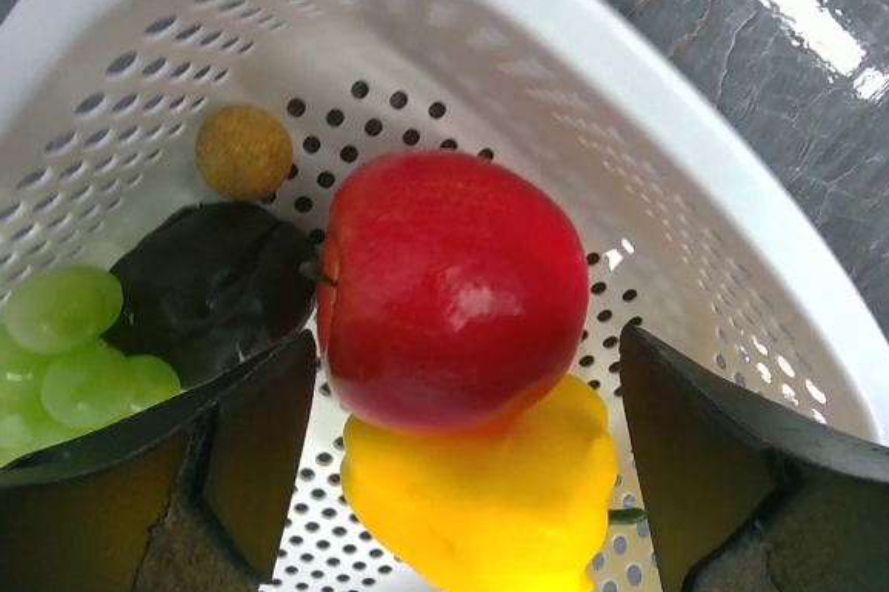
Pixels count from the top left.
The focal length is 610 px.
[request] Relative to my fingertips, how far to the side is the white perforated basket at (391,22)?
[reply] 0.8 inches to the left
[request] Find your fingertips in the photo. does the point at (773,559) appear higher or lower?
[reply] Lower
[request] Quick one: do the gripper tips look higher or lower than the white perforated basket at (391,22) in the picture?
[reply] Lower
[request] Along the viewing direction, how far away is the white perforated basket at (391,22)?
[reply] Roughly 6.7 inches
